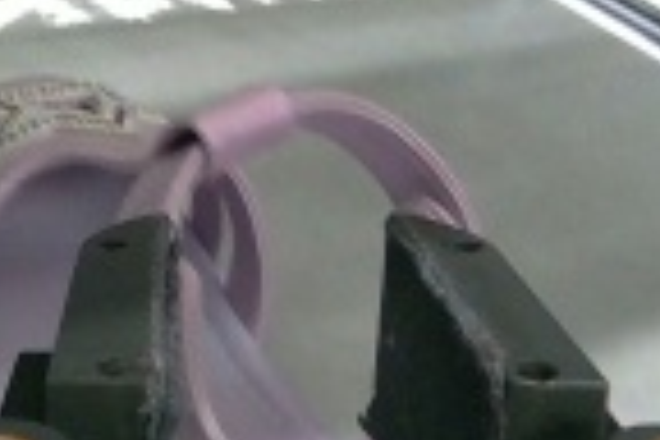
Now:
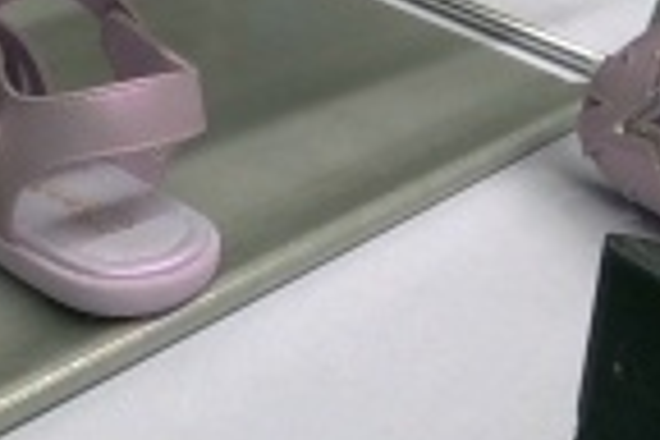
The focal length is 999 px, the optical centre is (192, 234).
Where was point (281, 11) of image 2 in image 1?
[613, 121]
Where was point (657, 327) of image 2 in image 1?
on the gripper
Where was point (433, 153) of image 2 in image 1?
out of view
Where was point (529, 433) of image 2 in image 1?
out of view
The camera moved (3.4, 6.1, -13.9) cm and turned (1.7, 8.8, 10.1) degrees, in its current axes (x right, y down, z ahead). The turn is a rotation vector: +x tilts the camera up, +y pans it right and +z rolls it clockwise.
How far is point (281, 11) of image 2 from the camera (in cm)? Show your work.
In image 1: (613, 121)
Lens distortion: small
Without the rotation = (613, 121) rotated by (-1.7, -8.8, -10.1) degrees = (420, 100)
Shift in x = 420 - 281 = 139 px
Pixels from centre = 420 - 192 = 228 px
Depth = (focal length * move right - pixels from centre * move ahead) / shift = (999 * 3.4 - 228 * (-13.9)) / 139 = (3396.6 - (-3169.2)) / 139 = 6565.8 / 139 = 47.2 cm
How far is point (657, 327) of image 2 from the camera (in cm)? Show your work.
In image 1: it moves with the camera, so can't triangulate
Depth ~ 9.0 cm
